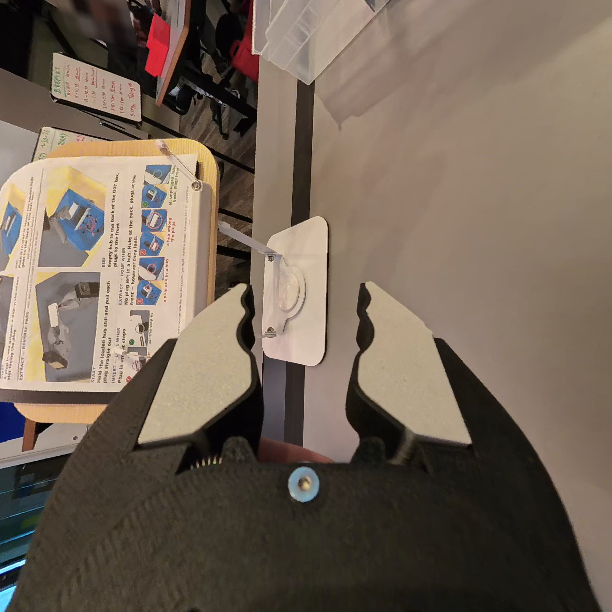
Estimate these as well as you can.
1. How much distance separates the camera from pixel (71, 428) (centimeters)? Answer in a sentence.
Its depth is about 292.9 centimetres.
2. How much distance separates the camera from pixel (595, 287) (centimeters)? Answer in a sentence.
Its depth is about 17.7 centimetres.
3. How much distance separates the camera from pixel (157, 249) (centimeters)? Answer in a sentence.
Its depth is about 29.8 centimetres.
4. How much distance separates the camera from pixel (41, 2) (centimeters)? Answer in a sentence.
Its depth is about 473.1 centimetres.
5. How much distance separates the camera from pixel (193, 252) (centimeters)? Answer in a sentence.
Its depth is about 27.9 centimetres.
